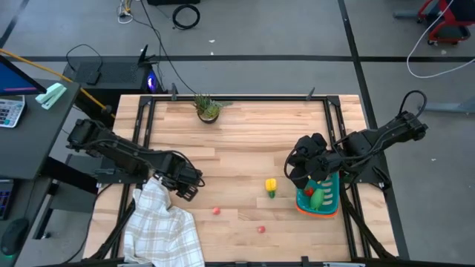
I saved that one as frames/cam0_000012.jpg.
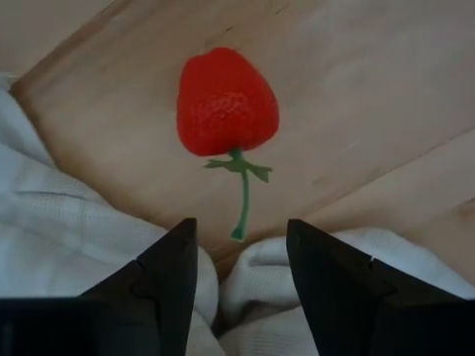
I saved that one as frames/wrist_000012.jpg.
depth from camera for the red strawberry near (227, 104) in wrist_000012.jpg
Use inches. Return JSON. {"answer_in": 4.3}
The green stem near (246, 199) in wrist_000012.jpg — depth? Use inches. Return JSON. {"answer_in": 6.8}
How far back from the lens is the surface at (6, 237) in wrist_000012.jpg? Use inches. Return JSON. {"answer_in": 5.2}
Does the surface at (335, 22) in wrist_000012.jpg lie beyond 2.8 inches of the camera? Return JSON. {"answer": true}
